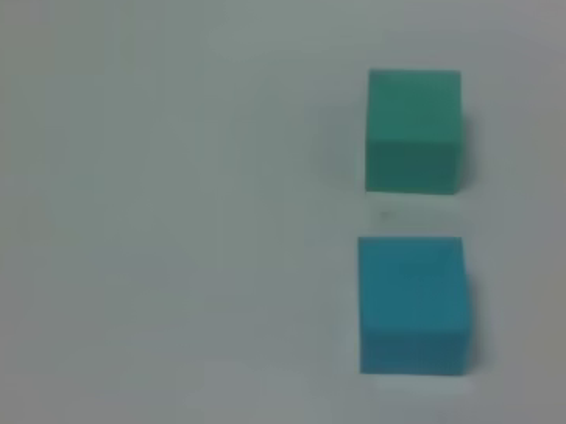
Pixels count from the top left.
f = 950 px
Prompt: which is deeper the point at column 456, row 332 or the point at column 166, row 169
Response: point at column 166, row 169

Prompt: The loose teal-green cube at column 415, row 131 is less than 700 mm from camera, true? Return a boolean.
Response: true

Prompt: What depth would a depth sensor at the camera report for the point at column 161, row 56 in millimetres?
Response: 488

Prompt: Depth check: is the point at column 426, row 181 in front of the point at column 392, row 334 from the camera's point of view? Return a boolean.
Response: false

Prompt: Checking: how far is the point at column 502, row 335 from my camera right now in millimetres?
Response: 391

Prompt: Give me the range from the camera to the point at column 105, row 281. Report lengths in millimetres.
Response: 410

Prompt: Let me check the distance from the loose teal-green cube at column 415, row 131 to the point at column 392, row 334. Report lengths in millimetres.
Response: 94

